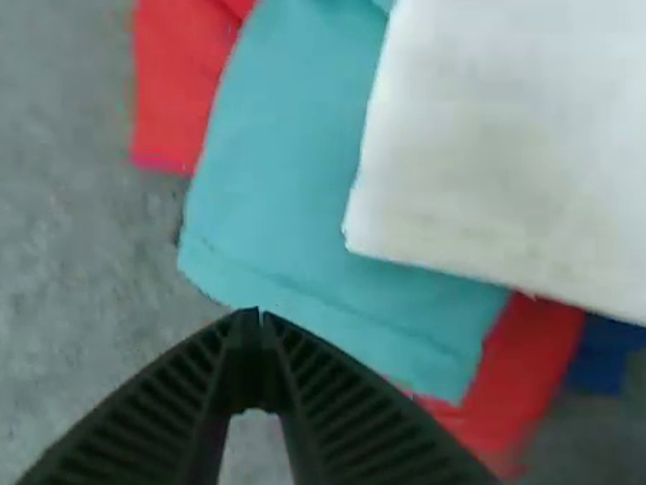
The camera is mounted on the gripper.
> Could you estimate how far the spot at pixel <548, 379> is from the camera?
26.0 cm
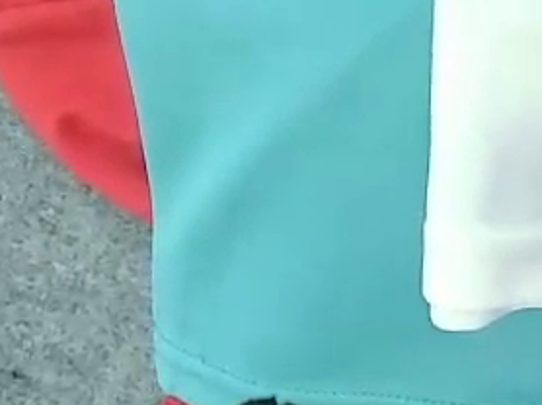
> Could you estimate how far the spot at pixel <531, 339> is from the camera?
20.9 cm
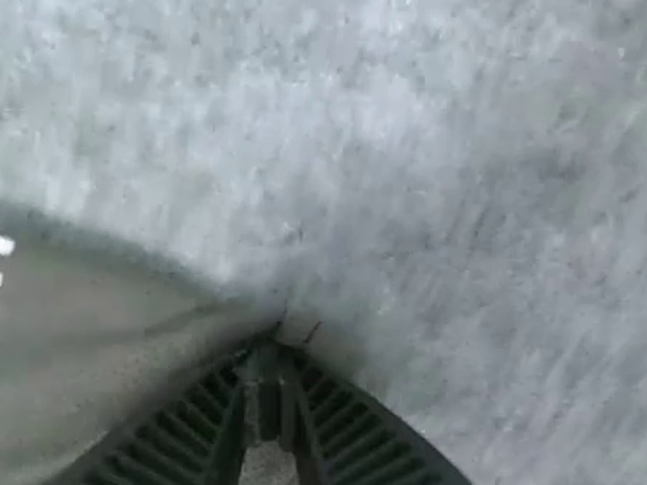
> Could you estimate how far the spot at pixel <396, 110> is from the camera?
11.7 cm
